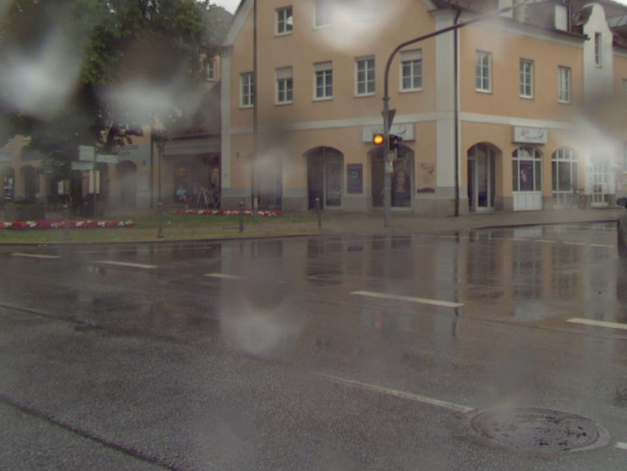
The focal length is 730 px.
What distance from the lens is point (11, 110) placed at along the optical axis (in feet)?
85.1

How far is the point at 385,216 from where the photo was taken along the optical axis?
29.6 m

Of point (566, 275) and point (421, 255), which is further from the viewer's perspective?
point (566, 275)

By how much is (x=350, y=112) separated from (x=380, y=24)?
376 centimetres

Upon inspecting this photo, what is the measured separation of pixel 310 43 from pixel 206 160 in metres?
11.7

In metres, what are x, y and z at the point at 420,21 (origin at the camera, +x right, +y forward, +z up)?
(4.27, 28.57, 8.28)

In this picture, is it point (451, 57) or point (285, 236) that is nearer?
point (285, 236)

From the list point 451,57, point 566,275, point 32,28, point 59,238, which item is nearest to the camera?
point 59,238

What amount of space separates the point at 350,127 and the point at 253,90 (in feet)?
23.5

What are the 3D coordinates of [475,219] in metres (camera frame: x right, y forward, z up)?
(6.29, 28.20, 0.60)

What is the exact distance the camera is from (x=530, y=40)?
3133cm

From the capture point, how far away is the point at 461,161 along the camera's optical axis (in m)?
28.6

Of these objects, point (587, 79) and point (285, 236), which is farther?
point (587, 79)

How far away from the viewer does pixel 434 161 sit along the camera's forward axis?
28.6m

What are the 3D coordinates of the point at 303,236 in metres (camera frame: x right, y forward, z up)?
(-0.28, 21.93, -0.01)

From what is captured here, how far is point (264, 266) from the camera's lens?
3783 cm

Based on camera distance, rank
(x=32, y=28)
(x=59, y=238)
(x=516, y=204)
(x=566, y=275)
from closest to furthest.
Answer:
(x=59, y=238) → (x=32, y=28) → (x=516, y=204) → (x=566, y=275)

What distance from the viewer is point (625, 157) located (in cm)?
3691

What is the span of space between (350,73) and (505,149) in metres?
7.26

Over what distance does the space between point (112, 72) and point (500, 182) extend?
16.1 meters

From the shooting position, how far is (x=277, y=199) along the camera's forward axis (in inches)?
1456

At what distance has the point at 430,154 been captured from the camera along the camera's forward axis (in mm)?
28688

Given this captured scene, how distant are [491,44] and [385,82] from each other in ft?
15.1
